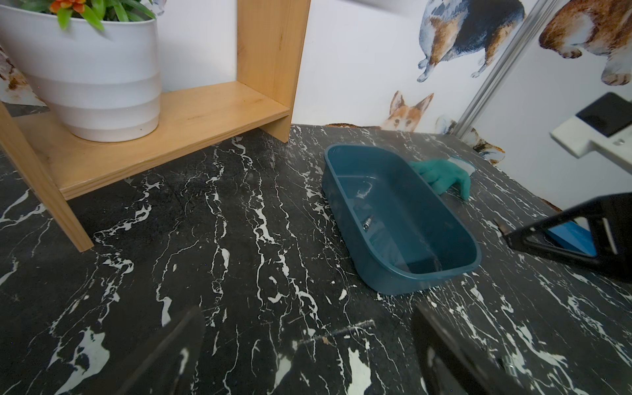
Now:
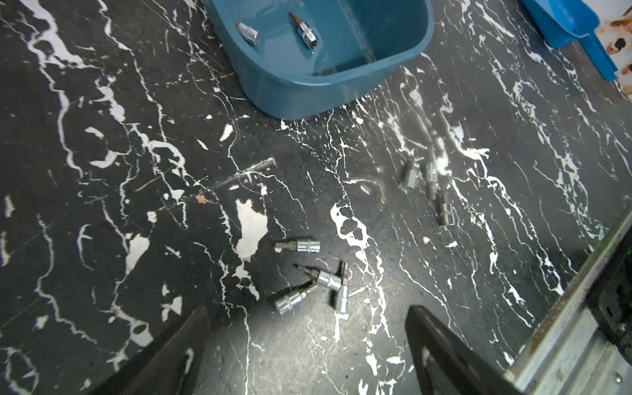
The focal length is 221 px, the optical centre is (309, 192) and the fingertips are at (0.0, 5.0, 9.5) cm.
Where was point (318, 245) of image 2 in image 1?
out of view
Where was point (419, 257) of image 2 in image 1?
out of view
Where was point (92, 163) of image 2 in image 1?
[268, 298]
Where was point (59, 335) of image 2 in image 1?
out of view
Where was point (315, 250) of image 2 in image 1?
out of view
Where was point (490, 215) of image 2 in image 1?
out of view
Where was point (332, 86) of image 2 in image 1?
[416, 280]
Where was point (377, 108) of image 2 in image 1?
[446, 297]
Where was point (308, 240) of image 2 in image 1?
out of view
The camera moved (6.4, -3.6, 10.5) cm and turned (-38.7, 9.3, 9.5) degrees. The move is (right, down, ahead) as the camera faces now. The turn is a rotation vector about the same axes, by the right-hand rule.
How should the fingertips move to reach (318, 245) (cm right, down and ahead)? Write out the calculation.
In image 1: out of view, so can't triangulate
Depth ≈ 16.9 cm
Right of the camera ≈ 0.7 cm
Down from the camera ≈ 3.8 cm
Offset = (right, down, depth) - fingertips = (0.7, 3.8, 16.9) - (0.0, 5.0, 9.5) = (0.7, -1.2, 7.4) cm
Between the fingers? no
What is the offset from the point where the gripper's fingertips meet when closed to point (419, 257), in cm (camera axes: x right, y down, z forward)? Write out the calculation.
In image 1: out of view, so can't triangulate
Depth ≈ 20.1 cm
Right of the camera ≈ 10.1 cm
Down from the camera ≈ 5.5 cm
Offset = (right, down, depth) - fingertips = (10.1, 5.5, 20.1) - (0.0, 5.0, 9.5) = (10.1, 0.5, 10.6) cm
Between the fingers? no
